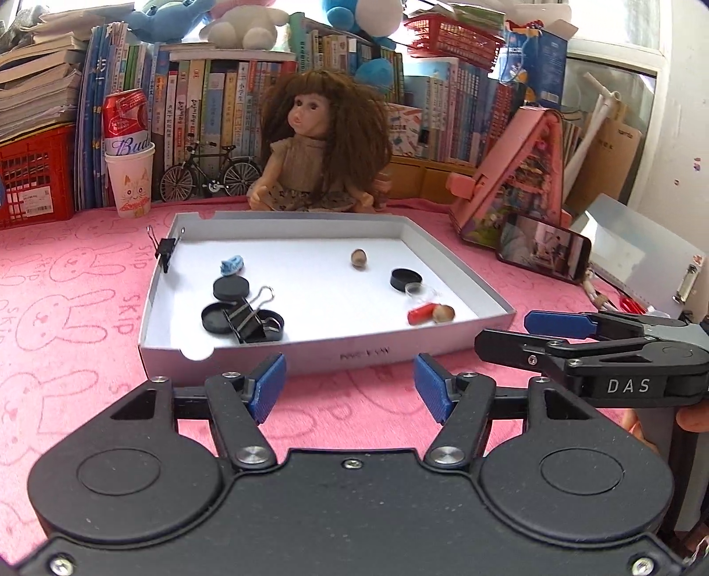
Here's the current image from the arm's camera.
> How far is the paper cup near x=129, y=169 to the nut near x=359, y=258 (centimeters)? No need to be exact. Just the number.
33
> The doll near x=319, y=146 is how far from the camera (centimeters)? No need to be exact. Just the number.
44
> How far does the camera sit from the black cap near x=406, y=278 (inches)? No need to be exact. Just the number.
13
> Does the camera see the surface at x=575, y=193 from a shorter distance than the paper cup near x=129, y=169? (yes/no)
no
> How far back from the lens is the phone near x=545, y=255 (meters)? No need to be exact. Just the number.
0.45
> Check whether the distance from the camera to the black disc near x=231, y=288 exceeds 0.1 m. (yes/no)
yes
